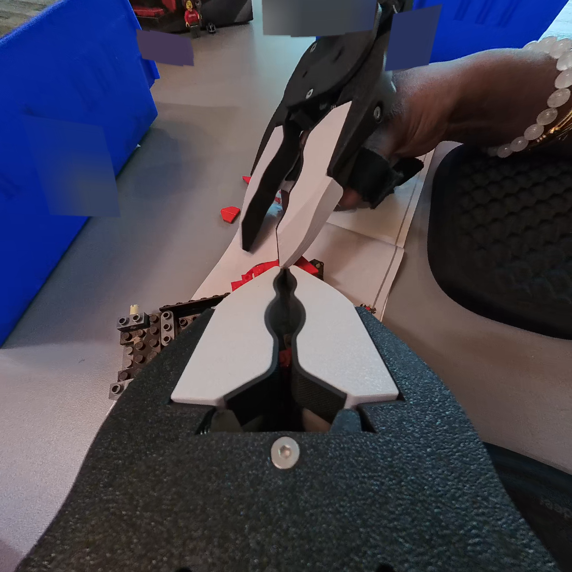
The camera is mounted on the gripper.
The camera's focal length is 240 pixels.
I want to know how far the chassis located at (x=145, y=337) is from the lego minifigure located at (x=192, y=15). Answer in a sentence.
It's about 49.1 centimetres.
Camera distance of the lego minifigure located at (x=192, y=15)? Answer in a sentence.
It's about 36.2 centimetres away.
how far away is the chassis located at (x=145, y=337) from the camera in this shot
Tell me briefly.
15.2 centimetres, roughly.
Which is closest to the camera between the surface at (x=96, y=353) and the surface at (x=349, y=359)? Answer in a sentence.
The surface at (x=349, y=359) is nearer.
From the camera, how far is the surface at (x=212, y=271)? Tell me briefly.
Looks like 18.3 centimetres.
